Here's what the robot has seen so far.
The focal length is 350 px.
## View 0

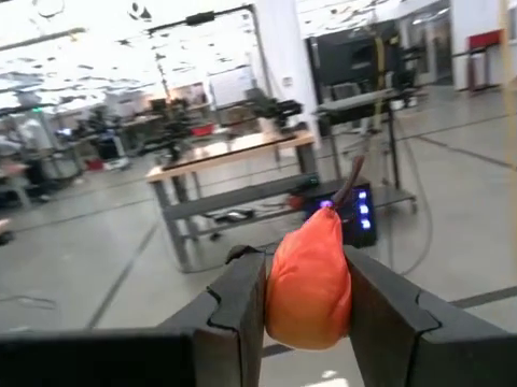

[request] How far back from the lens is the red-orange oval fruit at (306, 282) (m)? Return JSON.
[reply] {"value_m": 0.09}
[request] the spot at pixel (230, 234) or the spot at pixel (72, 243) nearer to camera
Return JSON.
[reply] {"value": "spot at pixel (230, 234)"}
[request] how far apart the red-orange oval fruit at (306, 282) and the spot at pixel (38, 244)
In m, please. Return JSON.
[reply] {"value_m": 5.08}
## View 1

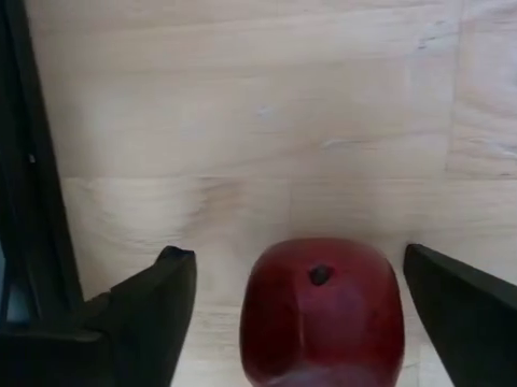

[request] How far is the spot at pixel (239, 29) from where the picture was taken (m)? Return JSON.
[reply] {"value_m": 0.10}
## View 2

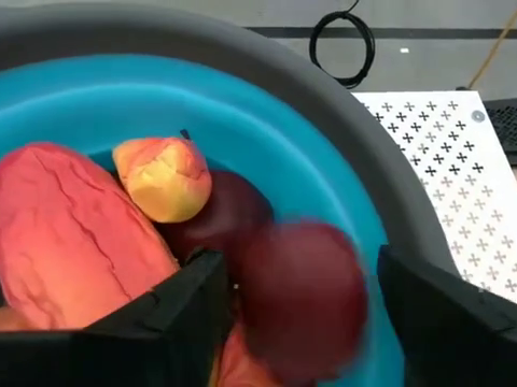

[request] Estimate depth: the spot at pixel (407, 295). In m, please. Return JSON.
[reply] {"value_m": 0.09}
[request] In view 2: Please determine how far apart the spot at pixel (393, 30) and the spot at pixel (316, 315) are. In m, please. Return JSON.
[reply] {"value_m": 1.94}
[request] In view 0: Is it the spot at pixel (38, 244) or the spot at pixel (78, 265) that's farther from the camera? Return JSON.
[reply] {"value": "spot at pixel (38, 244)"}
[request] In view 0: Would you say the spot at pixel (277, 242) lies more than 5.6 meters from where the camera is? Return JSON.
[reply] {"value": false}
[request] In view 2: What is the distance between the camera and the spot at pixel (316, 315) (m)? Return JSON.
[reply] {"value_m": 0.10}
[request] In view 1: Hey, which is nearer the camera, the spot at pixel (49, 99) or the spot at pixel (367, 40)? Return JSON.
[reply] {"value": "spot at pixel (367, 40)"}
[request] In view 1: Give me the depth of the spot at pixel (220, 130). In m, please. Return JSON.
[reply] {"value_m": 0.12}
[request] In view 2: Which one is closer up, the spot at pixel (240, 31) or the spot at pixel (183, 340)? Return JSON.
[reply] {"value": "spot at pixel (183, 340)"}
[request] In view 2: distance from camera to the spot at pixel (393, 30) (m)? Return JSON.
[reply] {"value_m": 1.72}
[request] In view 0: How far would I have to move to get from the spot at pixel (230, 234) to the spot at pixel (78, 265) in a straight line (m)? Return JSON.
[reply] {"value_m": 1.53}
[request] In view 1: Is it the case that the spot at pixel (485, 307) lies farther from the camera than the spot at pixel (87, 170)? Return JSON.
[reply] {"value": false}
